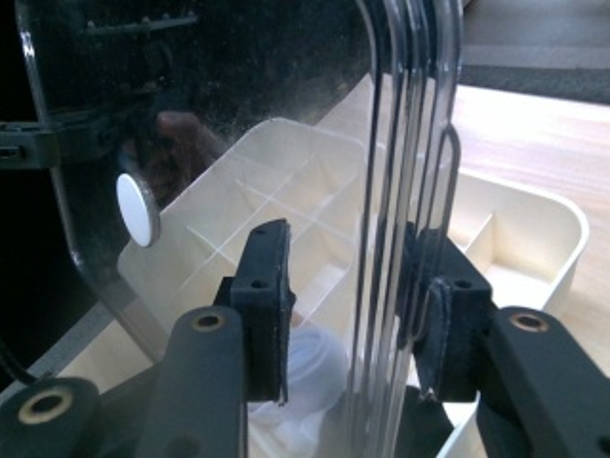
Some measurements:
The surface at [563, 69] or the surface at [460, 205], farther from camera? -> surface at [563, 69]
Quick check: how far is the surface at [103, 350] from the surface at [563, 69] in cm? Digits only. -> 153.7
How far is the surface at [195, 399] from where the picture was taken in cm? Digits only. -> 5.3
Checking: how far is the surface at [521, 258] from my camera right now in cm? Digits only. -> 27.3
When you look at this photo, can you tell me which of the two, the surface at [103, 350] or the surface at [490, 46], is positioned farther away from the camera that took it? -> surface at [490, 46]
